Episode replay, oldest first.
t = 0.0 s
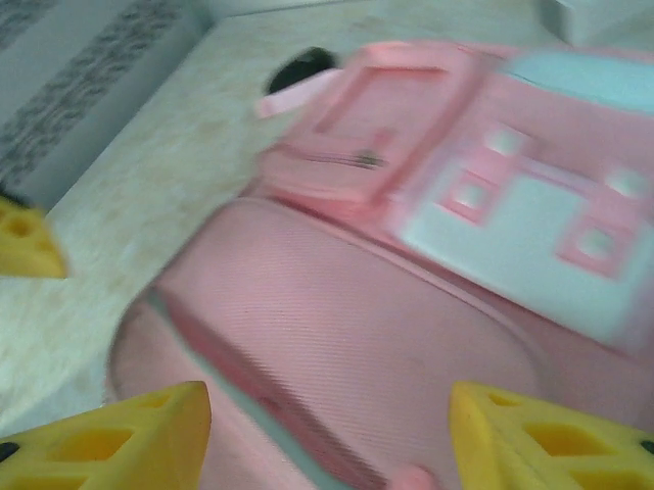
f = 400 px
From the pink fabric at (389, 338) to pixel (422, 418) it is 3.5 centimeters.
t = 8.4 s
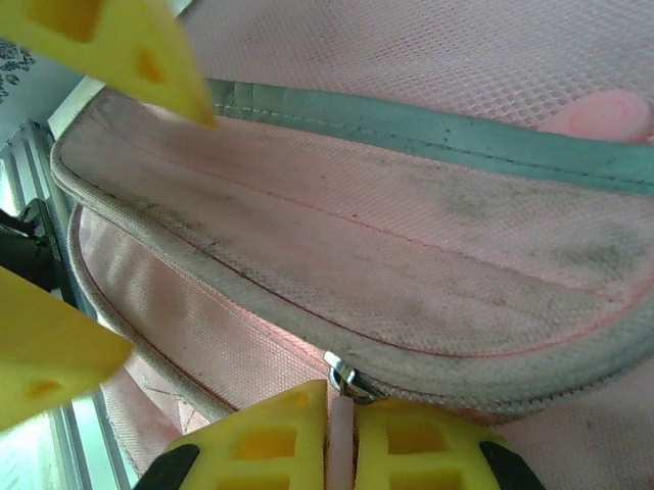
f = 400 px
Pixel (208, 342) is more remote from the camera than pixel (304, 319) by 4.2 centimeters.
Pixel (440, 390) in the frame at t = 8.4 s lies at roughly 6.8 centimeters from the camera.
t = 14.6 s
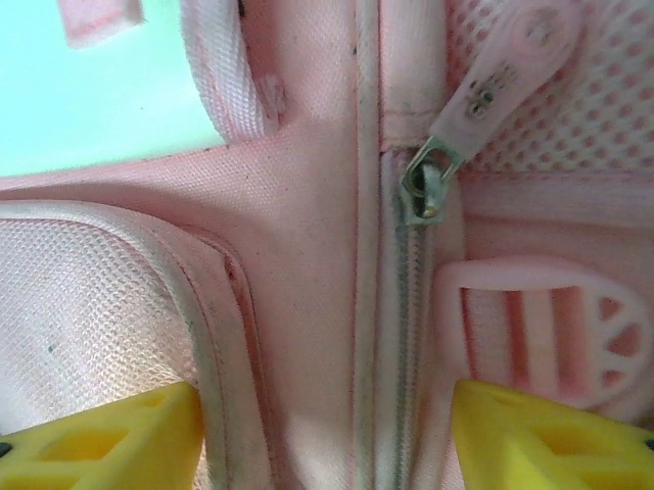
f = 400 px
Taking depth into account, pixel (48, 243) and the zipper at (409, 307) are 8.8 centimeters apart.
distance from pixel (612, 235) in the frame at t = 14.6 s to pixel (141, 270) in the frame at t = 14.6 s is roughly 10.0 centimeters
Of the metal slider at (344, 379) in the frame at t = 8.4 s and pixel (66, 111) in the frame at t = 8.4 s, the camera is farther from pixel (66, 111) in the frame at t = 8.4 s.
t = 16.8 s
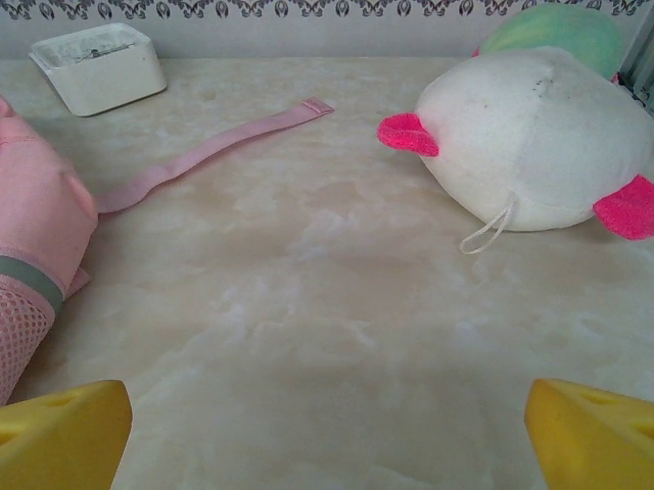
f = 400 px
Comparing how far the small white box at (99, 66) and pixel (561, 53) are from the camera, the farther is the small white box at (99, 66).
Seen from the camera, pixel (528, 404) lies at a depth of 9.4 centimeters.
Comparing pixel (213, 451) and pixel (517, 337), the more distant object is pixel (517, 337).
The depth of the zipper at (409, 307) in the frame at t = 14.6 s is 8.4 centimeters.
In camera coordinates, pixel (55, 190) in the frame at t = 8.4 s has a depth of 45.3 centimeters.
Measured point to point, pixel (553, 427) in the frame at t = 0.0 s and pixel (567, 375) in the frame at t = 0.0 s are 10.3 centimeters apart.
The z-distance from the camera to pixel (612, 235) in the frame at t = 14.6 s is 8.1 centimeters.
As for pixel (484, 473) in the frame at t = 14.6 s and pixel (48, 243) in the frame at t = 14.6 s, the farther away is pixel (48, 243) in the frame at t = 14.6 s.
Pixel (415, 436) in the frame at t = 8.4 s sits 7.0 centimeters from the camera.
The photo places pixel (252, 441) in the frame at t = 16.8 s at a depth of 16.2 centimeters.
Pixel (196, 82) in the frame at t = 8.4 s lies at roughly 7.7 centimeters from the camera.
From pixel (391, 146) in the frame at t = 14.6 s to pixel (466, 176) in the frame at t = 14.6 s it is 2.0 centimeters.
